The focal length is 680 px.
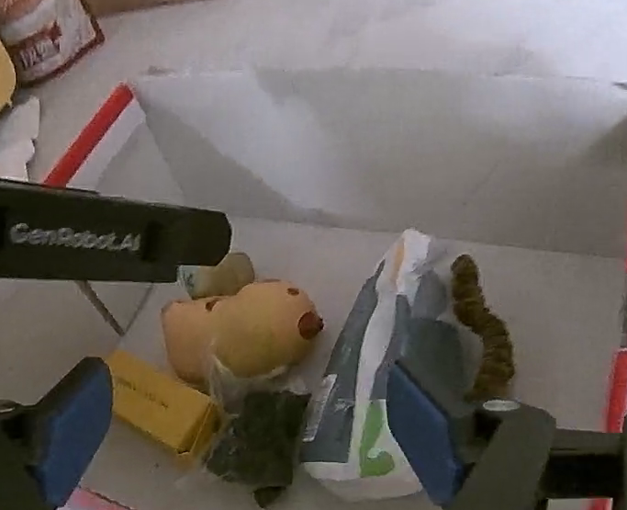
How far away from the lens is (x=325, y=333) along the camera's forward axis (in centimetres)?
35.5

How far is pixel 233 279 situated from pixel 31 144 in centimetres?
29.2

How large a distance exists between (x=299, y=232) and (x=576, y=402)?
0.189 m

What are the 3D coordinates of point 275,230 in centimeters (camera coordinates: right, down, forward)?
(-2.2, -1.5, 41.1)

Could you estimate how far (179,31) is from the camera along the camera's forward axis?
616 millimetres

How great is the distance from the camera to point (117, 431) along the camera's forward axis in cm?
34.8

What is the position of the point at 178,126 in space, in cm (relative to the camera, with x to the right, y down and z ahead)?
(-7.7, -7.3, 38.2)

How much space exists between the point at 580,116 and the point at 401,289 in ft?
0.349

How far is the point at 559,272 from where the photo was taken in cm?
33.5

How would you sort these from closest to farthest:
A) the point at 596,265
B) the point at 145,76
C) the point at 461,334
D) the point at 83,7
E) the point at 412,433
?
the point at 412,433 < the point at 461,334 < the point at 596,265 < the point at 145,76 < the point at 83,7

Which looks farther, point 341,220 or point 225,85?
point 341,220

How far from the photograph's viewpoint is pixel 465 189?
33.6cm

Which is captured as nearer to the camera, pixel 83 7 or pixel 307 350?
pixel 307 350

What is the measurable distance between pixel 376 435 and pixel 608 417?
0.092 metres

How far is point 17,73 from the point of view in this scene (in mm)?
618

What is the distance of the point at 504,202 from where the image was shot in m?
0.331

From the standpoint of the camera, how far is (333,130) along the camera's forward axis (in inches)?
13.43

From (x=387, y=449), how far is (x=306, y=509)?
0.242 feet

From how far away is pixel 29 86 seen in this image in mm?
633

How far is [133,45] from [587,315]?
497 millimetres

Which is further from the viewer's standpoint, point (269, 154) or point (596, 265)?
point (269, 154)

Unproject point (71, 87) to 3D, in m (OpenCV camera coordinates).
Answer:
(-0.228, -0.157, 0.608)

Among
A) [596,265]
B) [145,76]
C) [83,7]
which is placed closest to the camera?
[596,265]
